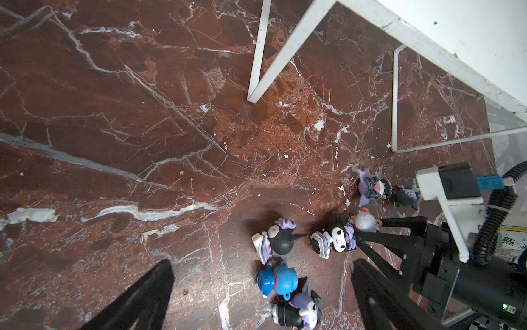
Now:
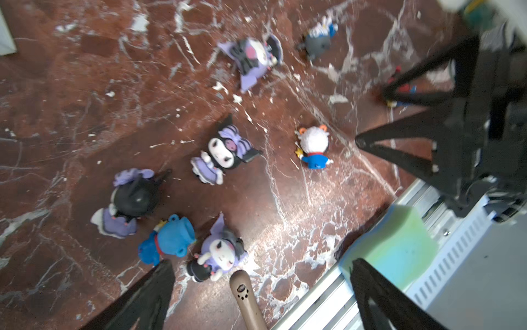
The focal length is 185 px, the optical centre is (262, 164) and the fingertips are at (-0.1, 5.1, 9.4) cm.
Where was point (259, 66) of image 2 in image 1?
[377, 197]
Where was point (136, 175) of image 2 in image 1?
[291, 226]
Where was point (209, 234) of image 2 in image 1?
[300, 291]
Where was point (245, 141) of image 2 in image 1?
[353, 239]
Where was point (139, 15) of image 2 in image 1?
[320, 120]
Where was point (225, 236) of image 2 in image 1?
[316, 302]
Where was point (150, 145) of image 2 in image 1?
[290, 202]
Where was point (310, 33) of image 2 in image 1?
[404, 190]
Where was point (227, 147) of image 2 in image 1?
[345, 238]
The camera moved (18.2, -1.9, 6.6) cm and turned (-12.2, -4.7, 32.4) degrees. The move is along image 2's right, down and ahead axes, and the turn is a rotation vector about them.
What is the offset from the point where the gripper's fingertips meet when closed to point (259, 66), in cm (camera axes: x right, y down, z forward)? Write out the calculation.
Same point in image 1: (377, 197)
Lens distortion: small
With the camera's turn undone = (377, 197) rotated by (12.2, 4.7, -32.4) degrees = (390, 84)
Disparity in x = 390 − 259 = 131 px
Pixels from centre = 390 − 262 = 128 px
Depth = (focal length × move right − pixels from centre × move ahead) ÷ disparity = (185 × 18.2 − 128 × 6.6) ÷ 131 = (3367 − 844.8) ÷ 131 = 2522.2 ÷ 131 = 19.3 cm
Right of the camera ≈ -0.3 cm
Down from the camera ≈ -9.5 cm
From the fingertips = (right, down, depth) − fingertips = (-0.3, -9.5, 19.3) − (-0.1, 5.1, 9.4) = (-0.2, -14.6, 9.9) cm
Would the fingertips close on that exact spot? no
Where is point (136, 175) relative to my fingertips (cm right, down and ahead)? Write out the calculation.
Same point in image 1: (291, 226)
Lens distortion: small
With the camera's turn undone = (291, 226) rotated by (12.2, 4.7, -32.4) degrees = (323, 159)
Disparity in x = 323 − 136 = 187 px
Pixels from centre = 323 − 262 = 61 px
Depth = (focal length × move right − pixels from centre × move ahead) ÷ disparity = (185 × 18.2 − 61 × 6.6) ÷ 187 = (3367 − 402.6) ÷ 187 = 2964.4 ÷ 187 = 15.9 cm
Right of the camera = (x − centre x) × depth ÷ focal length = (136 − 262) × 15.9 ÷ 185 = -10.8 cm
Down from the camera = (y − centre y) × depth ÷ focal length = (175 − 164) × 15.9 ÷ 185 = 0.9 cm
From the fingertips = (right, down, depth) − fingertips = (-10.8, 0.9, 15.9) − (-0.1, 5.1, 9.4) = (-10.7, -4.2, 6.5) cm
Would the fingertips close on that exact spot? no
